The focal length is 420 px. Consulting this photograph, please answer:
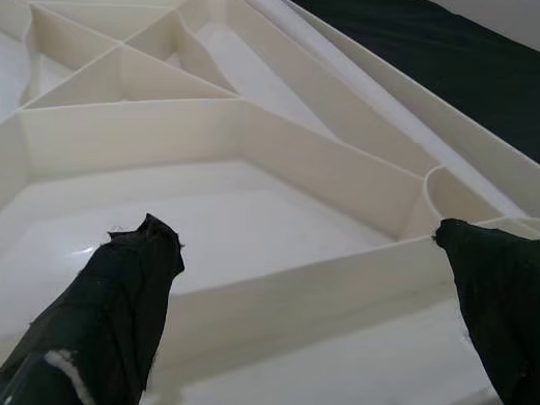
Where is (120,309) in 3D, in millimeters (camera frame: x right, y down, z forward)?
(-24, 17, 70)

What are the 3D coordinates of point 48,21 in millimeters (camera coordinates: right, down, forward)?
(-145, -119, 274)

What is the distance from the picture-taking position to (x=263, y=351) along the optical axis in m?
0.133

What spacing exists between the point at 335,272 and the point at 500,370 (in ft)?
0.214

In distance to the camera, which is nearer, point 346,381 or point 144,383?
point 144,383

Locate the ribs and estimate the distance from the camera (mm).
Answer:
[258,152], 216 mm

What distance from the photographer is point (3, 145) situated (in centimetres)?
16.9

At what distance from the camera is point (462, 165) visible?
0.203 m

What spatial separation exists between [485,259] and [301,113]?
0.684 ft

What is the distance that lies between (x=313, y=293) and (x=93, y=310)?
0.279 ft

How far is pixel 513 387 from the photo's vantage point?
0.240 feet

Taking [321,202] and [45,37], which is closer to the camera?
[321,202]

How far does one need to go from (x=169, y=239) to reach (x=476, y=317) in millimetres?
69

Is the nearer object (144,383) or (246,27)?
(144,383)

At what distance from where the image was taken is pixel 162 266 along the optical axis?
9.2cm

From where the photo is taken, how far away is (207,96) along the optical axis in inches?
9.11

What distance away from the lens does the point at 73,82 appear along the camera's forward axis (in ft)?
0.689

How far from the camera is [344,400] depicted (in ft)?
0.396
